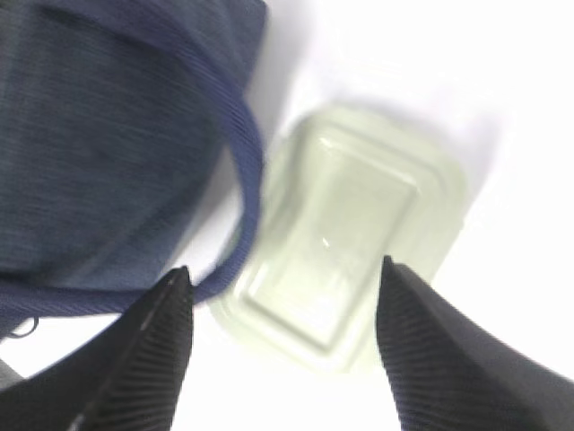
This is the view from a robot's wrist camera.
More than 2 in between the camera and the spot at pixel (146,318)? yes
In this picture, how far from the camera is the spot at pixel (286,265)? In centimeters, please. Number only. 29.8
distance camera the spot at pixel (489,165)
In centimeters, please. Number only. 26.5
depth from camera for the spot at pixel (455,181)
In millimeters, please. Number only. 270
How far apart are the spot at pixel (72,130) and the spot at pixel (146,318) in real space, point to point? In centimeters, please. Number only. 11.7
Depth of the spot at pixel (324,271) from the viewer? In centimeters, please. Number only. 29.0
